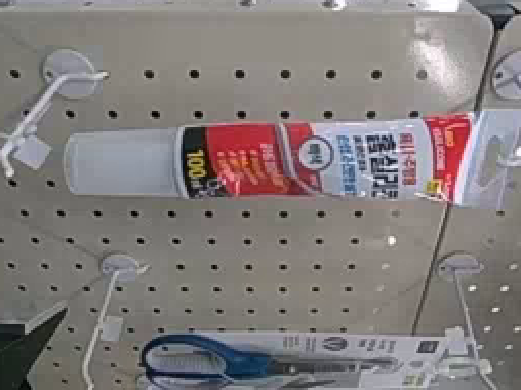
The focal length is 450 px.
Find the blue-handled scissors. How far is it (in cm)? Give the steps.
Pixel: (212, 364)
Edge pixels: (142, 360), (392, 360)
Size in pixels = 392 - 142 = 250 px
True size ≈ 17.0 cm
Depth = focal length · true size / size in pixels = 450 · 17.0 / 250 = 30.6 cm
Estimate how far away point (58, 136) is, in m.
0.307
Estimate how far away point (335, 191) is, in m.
0.208
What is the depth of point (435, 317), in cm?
41.3
